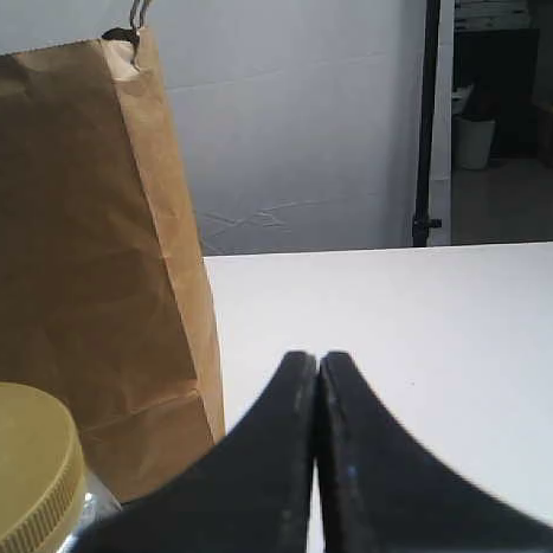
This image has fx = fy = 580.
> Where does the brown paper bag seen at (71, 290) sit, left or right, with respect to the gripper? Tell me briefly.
The brown paper bag lies to the gripper's left.
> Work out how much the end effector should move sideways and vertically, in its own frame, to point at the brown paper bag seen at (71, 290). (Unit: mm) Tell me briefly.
Go 121mm left and 45mm down.
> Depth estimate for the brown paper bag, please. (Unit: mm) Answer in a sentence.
As far as I can tell, the brown paper bag is 300mm from the camera.
